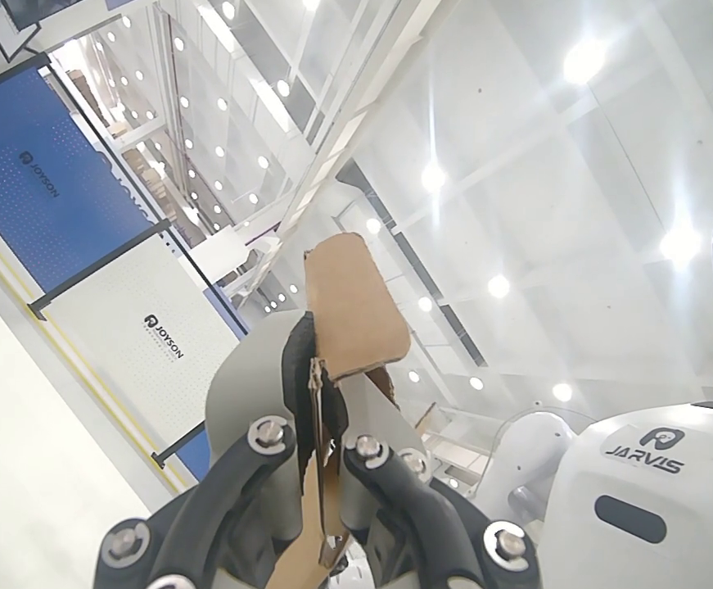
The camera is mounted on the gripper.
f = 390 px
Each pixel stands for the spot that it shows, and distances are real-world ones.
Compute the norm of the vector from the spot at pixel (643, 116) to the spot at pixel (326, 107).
3.31 metres.

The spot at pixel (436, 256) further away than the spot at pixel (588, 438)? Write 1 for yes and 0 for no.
1

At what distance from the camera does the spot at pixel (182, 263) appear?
3.00 metres.

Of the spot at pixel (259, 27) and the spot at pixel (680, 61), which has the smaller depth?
The spot at pixel (680, 61).

